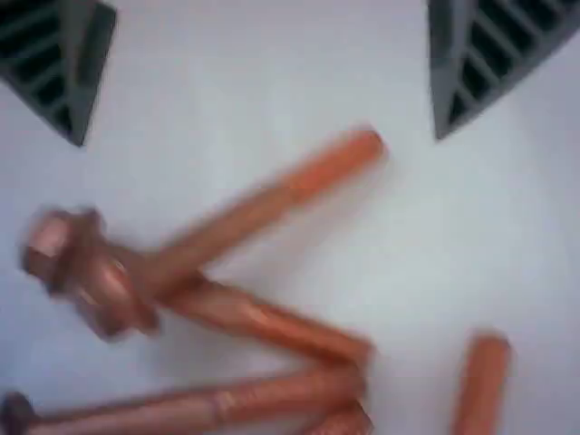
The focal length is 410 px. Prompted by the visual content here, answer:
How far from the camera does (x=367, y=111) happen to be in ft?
0.62

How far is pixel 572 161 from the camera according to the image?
0.19 metres

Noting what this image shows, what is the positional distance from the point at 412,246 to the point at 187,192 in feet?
0.39

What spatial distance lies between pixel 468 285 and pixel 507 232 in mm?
33

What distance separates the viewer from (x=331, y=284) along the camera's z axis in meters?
0.21

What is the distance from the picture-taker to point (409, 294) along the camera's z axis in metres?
0.22

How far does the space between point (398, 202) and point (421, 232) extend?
0.068 feet

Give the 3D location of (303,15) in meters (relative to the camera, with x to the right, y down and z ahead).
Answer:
(0.006, -0.086, 0.176)

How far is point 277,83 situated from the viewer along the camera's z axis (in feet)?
0.61

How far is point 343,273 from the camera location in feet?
0.70

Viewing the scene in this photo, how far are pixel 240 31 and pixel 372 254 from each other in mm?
123

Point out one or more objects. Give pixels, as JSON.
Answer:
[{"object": "copper bolts", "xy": [273, 194]}]

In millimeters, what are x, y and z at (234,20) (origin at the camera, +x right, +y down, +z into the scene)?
(-24, -86, 179)

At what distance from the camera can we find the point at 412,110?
18.9 cm

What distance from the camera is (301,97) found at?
18.8cm
